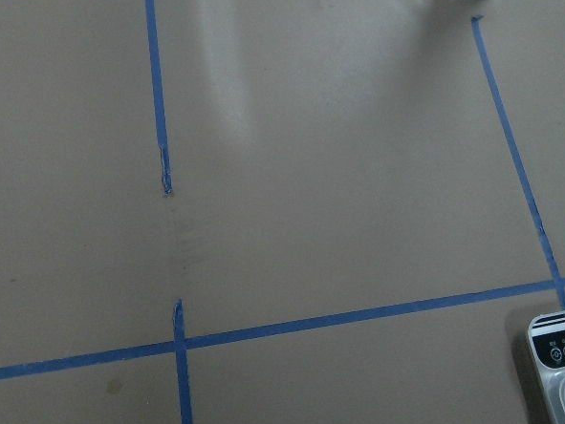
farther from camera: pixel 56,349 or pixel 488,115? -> pixel 488,115
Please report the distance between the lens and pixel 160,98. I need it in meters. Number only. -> 0.482
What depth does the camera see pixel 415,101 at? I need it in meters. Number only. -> 0.521
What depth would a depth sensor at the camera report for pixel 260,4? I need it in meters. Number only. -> 0.533
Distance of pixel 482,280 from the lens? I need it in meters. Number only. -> 0.468
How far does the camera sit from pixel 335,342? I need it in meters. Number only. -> 0.432
